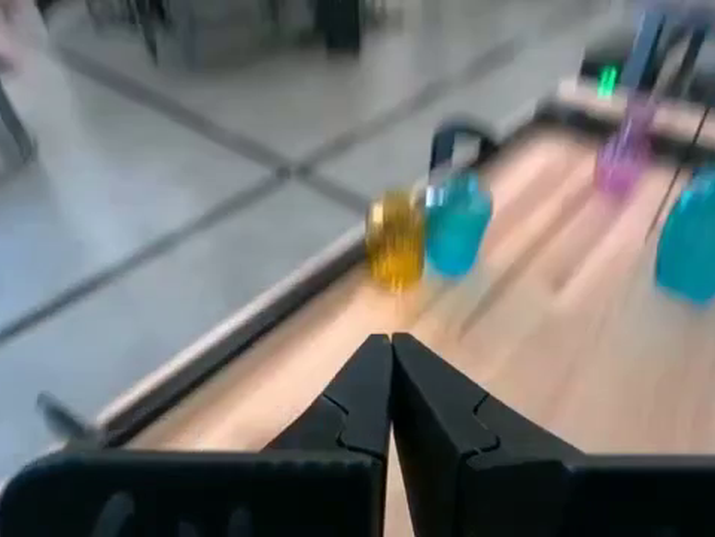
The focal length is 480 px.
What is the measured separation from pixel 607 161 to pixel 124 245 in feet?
6.031

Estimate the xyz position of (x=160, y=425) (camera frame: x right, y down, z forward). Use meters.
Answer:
(-0.165, 0.131, 0.397)

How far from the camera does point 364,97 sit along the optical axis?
2922mm

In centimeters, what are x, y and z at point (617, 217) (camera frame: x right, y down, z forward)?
(31.5, -6.2, 58.7)

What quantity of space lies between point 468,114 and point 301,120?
0.939m

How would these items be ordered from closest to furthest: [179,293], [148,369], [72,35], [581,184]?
[581,184] < [148,369] < [179,293] < [72,35]

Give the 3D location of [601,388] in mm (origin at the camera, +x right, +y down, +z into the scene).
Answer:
(182, 90, 360)

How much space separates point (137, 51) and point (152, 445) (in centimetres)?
403.6

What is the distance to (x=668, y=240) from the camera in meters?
0.417

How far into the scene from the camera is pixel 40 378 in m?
1.473

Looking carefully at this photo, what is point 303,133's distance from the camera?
2.621 meters

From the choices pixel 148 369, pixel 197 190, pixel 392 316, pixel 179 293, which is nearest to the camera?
pixel 392 316

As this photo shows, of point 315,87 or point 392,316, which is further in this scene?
point 315,87

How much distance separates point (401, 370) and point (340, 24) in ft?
12.328

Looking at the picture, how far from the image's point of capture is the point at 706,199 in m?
0.377

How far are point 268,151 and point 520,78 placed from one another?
1703 millimetres

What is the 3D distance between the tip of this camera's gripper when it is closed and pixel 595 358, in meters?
0.328

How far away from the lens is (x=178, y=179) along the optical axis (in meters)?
2.306

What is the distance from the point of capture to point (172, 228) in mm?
2022

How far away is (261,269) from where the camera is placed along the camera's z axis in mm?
1811

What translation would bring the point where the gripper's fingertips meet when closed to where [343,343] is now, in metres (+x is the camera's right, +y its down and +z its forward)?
(-0.022, 0.051, 0.346)

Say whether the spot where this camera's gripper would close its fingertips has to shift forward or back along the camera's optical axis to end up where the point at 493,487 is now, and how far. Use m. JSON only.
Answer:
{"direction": "back", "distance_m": 0.058}

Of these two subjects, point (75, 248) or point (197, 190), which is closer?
point (75, 248)

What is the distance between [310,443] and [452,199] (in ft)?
1.434

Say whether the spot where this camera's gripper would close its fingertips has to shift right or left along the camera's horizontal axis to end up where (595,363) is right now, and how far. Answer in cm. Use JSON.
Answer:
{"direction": "right", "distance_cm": 17.7}

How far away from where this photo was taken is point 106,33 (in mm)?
4014
